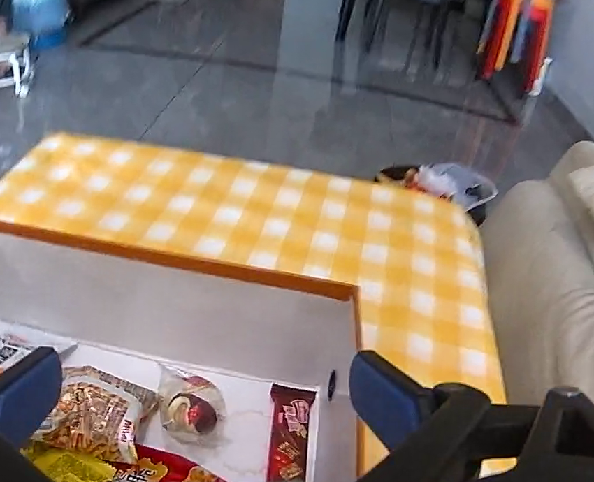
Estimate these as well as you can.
does the striped snack bag at (x=93, y=422) sit further than 20 inches away from the lens
True or false?

false

does the red bar at (x=289, y=439) sit further than 9.9 inches away from the lens
True or false?

true

does pixel (x=158, y=106) sit further than 140 inches away from the lens
True or false?

false

does the checked tablecloth at (x=251, y=209) sit further than 30 inches away from the lens
True or false?

false

does the small trash basket at (x=439, y=181) sit further than 20 inches away from the lens
True or false?

true

does pixel (x=53, y=261) sit further than 30 inches away from the lens
True or false?

false

